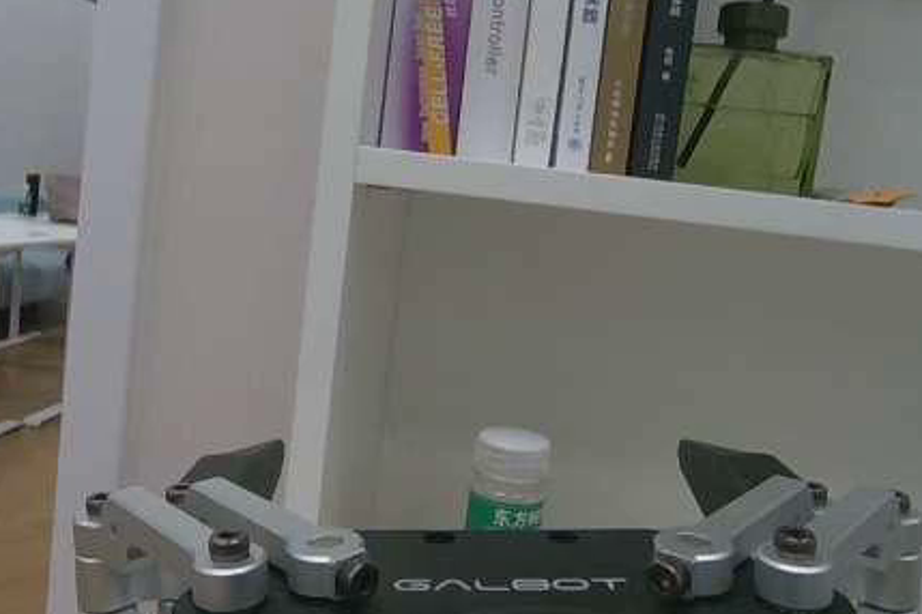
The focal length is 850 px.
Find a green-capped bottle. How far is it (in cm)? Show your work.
Position in the image: (508, 477)
Edge pixels: (473, 476), (543, 484)
Size in pixels = √((543 - 473)² + (484 - 476)²) = 70 px
Physical size ≈ 3.7 cm
Depth = focal length × physical size / size in pixels = 850 × 3.7 / 70 = 44.9 cm
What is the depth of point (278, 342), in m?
0.676
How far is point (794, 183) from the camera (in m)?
0.505
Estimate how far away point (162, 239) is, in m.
0.677
